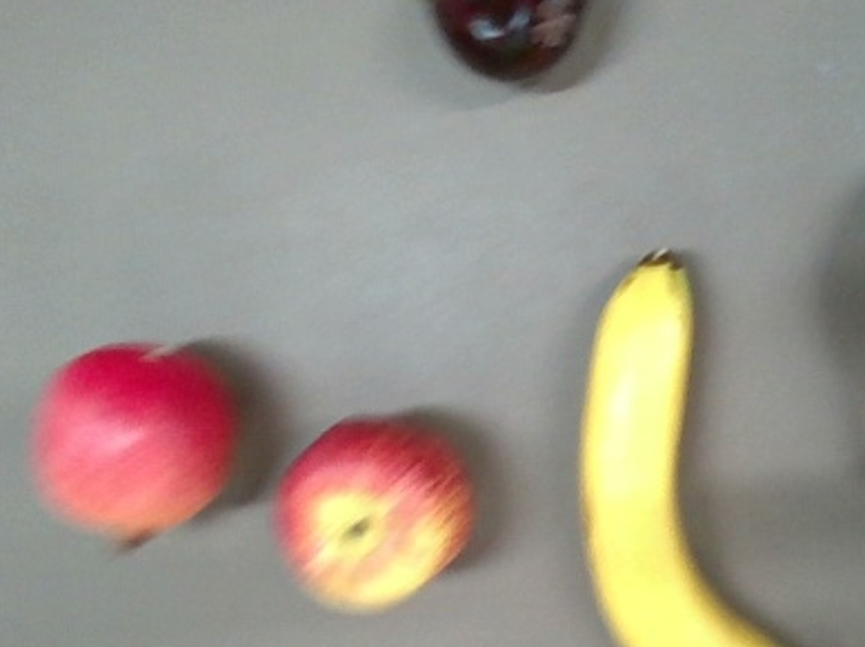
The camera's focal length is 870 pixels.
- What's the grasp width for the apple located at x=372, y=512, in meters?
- I'd say 0.076 m.
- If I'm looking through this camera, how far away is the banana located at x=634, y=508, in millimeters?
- It's about 324 mm away.
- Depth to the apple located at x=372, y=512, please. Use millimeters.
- About 316 mm from the camera.
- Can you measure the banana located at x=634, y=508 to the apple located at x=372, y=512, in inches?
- That's roughly 3.8 in.
